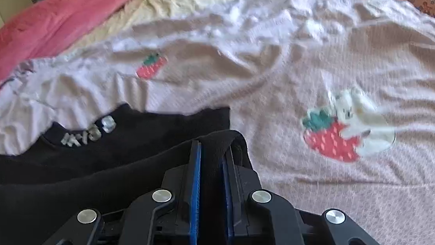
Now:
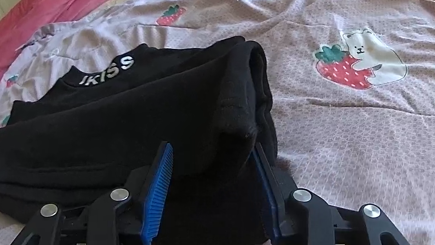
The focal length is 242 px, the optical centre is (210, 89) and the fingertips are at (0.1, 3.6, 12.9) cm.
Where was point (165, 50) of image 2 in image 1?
[147, 114]
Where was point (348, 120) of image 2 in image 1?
[335, 201]
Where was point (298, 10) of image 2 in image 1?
[285, 67]
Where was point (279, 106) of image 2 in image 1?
[267, 185]
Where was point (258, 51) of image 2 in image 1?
[238, 142]
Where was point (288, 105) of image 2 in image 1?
[275, 184]
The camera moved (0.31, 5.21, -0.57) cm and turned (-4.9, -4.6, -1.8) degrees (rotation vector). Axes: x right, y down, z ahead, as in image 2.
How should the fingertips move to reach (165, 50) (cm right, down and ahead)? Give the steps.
Same point in image 1: (147, 114)
Lens distortion: small
Without the rotation = (147, 114) rotated by (4.9, 4.6, 1.8) degrees = (167, 91)
Shift in y = 91 − 50 = 41 px
Pixels from centre = 91 − 89 = 2 px
Depth = (focal length × move down − pixels from centre × move ahead) / shift = (242 × 5.21 − 2 × (-0.57)) / 41 = (1260.82 − (-1.14)) / 41 = 1261.96 / 41 = 30.8 cm
Right of the camera ≈ -5.9 cm
Down from the camera ≈ -5.0 cm
From the fingertips = (right, down, depth) − fingertips = (-5.9, -5.0, 30.8) − (0.1, 3.6, 12.9) = (-6.0, -8.6, 17.9) cm
Is that point where the fingertips would close? no
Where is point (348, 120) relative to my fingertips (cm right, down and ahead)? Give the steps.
Same point in image 1: (335, 201)
Lens distortion: too large to triangulate
Depth ≈ 15.7 cm
Right of the camera ≈ 10.2 cm
Down from the camera ≈ 2.3 cm
From the fingertips = (right, down, depth) − fingertips = (10.2, 2.3, 15.7) − (0.1, 3.6, 12.9) = (10.1, -1.3, 2.8) cm
Is that point where the fingertips would close? no
